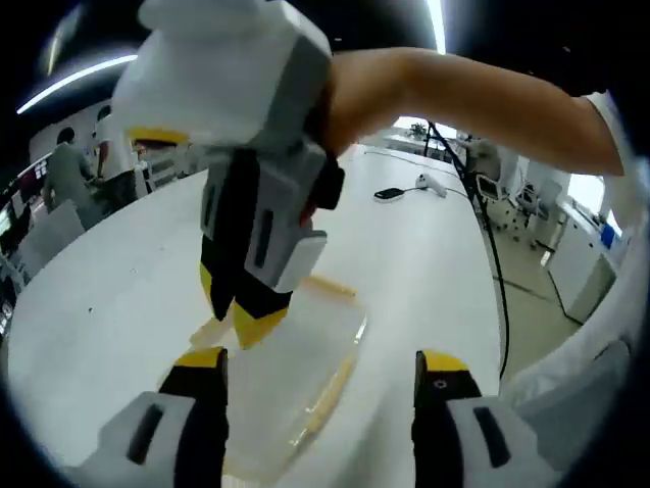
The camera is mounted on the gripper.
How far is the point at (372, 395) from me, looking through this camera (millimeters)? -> 166
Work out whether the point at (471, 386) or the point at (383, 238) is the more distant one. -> point at (383, 238)
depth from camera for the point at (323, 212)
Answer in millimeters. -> 496
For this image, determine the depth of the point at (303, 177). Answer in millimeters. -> 79
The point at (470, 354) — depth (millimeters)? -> 192
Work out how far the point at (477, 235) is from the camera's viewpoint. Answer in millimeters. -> 441
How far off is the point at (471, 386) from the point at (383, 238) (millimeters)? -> 359
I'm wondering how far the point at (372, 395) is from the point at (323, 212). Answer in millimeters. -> 398
